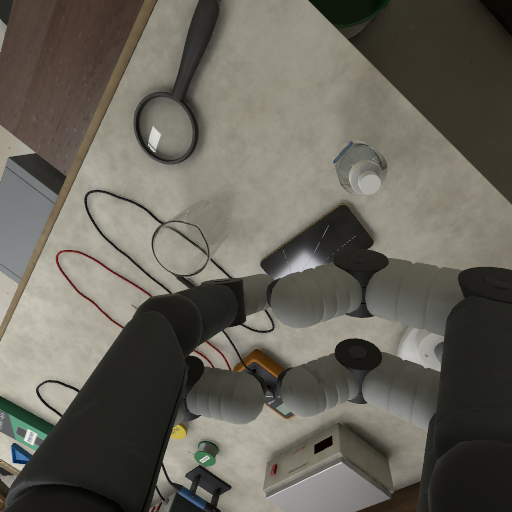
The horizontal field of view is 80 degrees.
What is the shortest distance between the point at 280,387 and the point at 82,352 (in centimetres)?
63.3

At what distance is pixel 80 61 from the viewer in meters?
0.489

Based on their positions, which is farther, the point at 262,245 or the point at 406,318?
the point at 262,245

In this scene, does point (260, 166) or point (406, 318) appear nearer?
point (406, 318)

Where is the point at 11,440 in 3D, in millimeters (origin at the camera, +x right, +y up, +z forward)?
(-661, -499, 819)

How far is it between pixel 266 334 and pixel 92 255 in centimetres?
31.5

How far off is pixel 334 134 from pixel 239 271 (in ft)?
0.749

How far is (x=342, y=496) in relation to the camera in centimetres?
53.6

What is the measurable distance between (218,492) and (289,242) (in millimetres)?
649

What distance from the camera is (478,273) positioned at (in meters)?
0.077

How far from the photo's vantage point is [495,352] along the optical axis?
0.171ft

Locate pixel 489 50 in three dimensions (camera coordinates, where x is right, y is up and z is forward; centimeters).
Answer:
(65.1, 57.3, 84.4)

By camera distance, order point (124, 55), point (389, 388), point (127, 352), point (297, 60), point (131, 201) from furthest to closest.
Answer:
point (131, 201) > point (124, 55) > point (297, 60) > point (389, 388) > point (127, 352)

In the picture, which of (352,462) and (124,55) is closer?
(124,55)

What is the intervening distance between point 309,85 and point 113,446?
1.233 ft

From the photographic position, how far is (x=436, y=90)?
905 mm

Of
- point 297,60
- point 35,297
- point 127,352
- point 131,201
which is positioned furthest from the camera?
point 35,297

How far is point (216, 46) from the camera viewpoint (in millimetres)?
340

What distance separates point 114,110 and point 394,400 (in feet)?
1.446

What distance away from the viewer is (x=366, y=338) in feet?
1.533

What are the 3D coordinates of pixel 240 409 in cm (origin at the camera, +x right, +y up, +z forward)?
(-0.5, -4.9, 9.7)

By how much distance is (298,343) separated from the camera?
1.628 ft

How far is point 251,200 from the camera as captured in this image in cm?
40.8
